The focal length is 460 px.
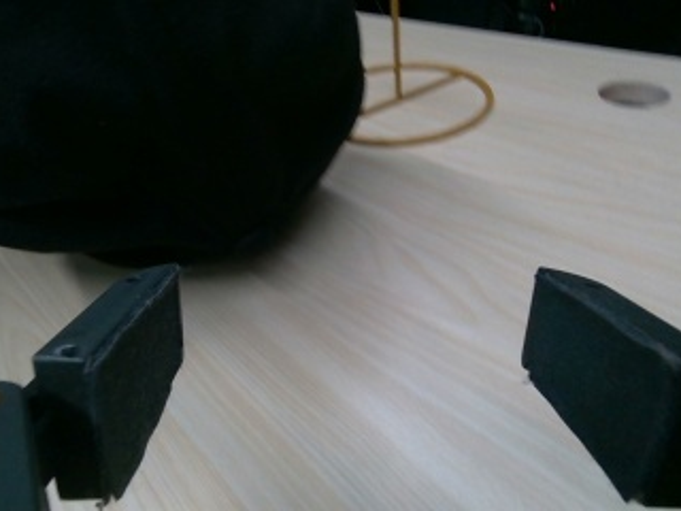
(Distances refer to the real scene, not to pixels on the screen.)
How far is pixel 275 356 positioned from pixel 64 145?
13.2 centimetres

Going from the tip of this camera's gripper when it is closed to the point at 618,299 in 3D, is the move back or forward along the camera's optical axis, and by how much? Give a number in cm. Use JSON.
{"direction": "back", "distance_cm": 2.9}

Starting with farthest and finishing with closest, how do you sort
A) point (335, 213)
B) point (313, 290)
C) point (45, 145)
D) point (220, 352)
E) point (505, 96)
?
point (505, 96) > point (335, 213) > point (313, 290) > point (220, 352) > point (45, 145)

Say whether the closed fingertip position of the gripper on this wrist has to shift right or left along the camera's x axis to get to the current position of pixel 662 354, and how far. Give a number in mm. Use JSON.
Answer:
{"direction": "right", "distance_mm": 44}

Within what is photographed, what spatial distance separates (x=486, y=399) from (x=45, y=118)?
21.4 cm

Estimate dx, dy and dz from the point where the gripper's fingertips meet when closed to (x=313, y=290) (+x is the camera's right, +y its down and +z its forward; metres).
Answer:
(-0.016, 0.013, 0.144)

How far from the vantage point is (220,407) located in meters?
0.208

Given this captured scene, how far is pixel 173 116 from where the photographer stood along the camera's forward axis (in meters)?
0.187

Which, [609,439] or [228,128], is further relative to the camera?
[228,128]

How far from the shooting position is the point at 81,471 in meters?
0.063

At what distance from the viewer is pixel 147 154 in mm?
196

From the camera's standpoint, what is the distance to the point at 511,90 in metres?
0.410

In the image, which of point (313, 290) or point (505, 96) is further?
point (505, 96)

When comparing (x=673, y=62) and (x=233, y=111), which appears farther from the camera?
(x=673, y=62)

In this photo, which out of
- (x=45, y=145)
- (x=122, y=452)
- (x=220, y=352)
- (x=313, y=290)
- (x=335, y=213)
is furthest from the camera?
(x=335, y=213)

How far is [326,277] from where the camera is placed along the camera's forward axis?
0.262 metres

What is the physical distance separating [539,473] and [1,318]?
0.964 feet

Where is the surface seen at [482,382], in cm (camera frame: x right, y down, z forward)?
(6.2, 5.6, 20.8)

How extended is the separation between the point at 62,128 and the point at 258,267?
0.129 m

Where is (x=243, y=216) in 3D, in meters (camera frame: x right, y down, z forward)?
(-0.050, -0.020, 0.233)

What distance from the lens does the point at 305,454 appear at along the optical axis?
0.189 metres

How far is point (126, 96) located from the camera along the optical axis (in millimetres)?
178

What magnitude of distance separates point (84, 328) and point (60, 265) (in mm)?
269

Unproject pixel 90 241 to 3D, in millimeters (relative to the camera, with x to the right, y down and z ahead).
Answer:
(-126, -7, 224)

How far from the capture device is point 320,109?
0.231 meters

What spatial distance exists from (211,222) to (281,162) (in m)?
0.046

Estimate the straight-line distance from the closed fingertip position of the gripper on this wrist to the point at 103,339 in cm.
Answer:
6.0
